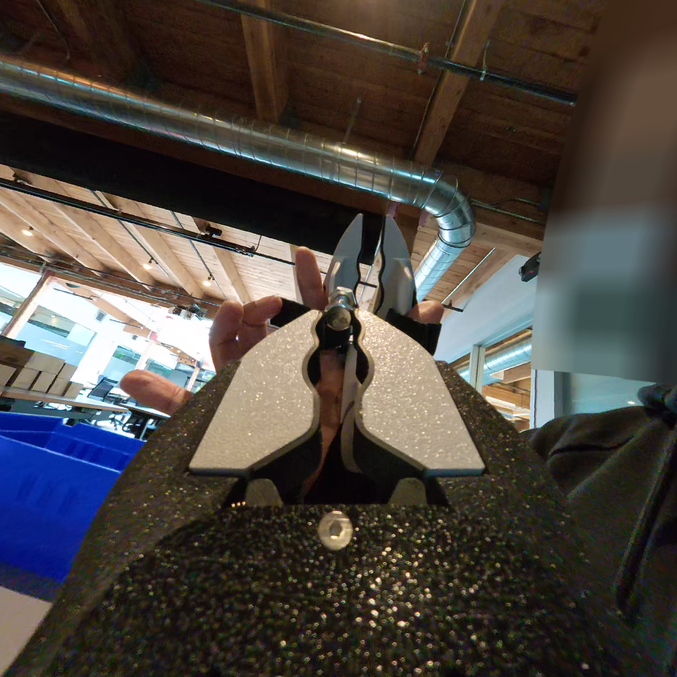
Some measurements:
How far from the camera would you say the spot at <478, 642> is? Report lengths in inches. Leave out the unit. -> 1.5
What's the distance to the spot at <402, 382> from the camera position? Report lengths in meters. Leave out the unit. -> 0.088
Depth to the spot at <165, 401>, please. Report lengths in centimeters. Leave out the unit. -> 14.9
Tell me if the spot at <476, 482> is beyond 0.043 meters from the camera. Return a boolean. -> true
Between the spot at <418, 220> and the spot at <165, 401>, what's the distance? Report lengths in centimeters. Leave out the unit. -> 244.9
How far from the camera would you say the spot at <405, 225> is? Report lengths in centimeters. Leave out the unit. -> 225.2
